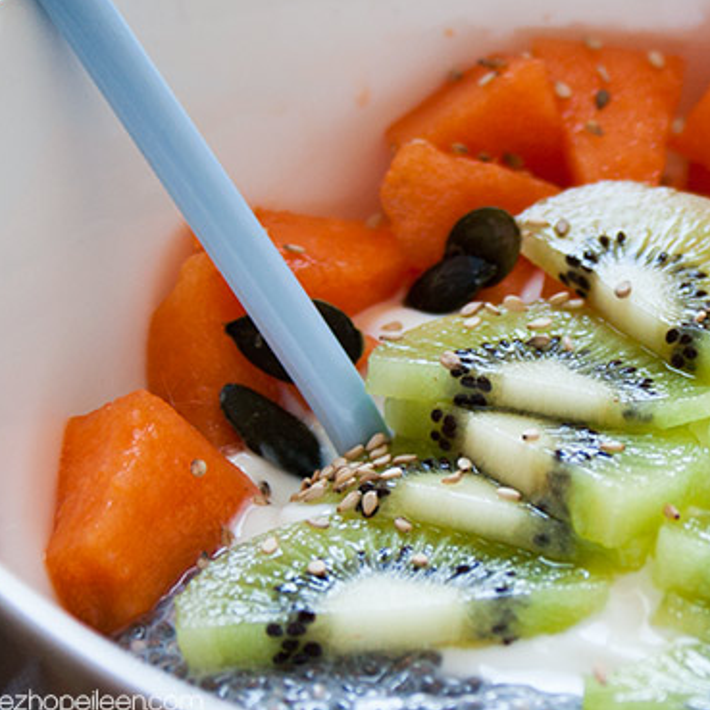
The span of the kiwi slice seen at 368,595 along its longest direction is 4 cm.
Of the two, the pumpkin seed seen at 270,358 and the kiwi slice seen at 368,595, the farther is the pumpkin seed.
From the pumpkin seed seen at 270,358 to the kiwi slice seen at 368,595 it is 4 cm.
